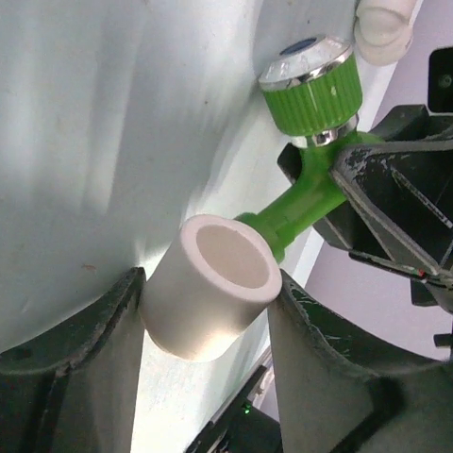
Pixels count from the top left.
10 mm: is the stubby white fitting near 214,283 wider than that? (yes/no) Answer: Yes
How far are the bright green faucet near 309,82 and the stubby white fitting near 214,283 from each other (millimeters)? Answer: Estimated: 89 mm.
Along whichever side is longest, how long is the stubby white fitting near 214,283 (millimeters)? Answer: Best guess, 49 mm.
